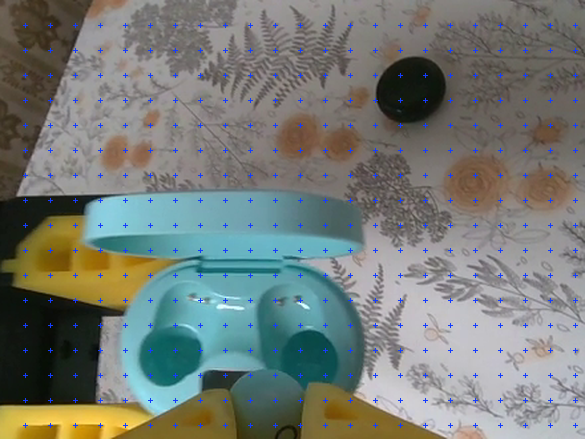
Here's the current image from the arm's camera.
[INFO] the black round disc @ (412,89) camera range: 372 millimeters
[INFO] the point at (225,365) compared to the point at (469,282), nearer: the point at (225,365)
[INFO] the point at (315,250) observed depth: 122 millimeters
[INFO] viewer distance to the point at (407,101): 372 millimeters
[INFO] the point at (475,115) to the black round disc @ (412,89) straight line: 46 millimeters
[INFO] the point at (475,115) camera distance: 367 millimeters
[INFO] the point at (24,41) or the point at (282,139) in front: the point at (282,139)
